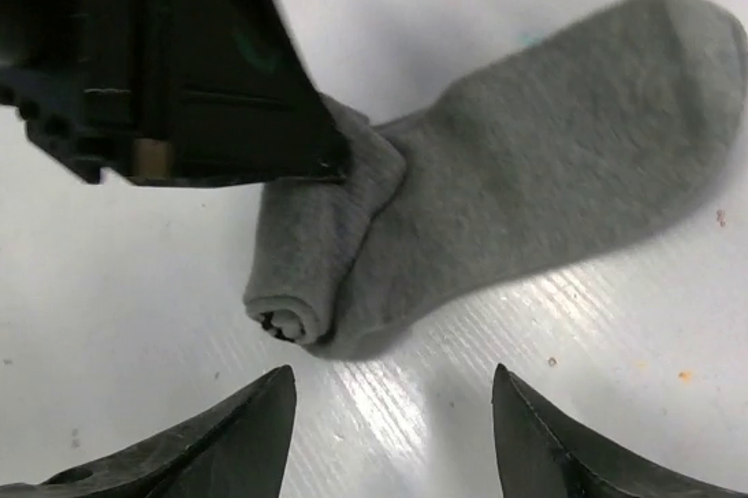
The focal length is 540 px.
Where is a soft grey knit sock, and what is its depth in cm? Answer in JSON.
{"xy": [565, 151], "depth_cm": 19.4}
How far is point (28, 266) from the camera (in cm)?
28.2
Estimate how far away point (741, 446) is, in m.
0.171
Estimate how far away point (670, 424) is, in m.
0.178
